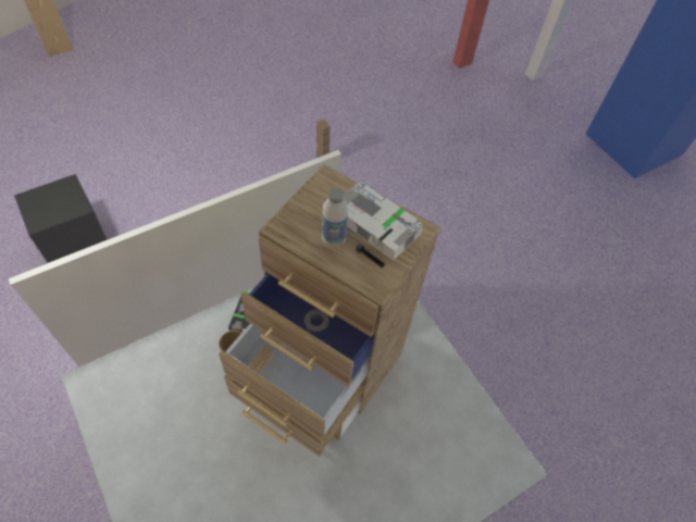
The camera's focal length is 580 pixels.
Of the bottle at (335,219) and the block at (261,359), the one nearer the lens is the bottle.
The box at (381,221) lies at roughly 1.21 m from the camera.
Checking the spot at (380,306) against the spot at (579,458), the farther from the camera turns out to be the spot at (579,458).
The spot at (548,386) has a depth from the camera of 2.49 m.
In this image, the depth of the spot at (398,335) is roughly 1.52 m.
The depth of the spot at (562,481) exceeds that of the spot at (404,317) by 0.83 m.
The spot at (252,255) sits 2.16 m from the camera.
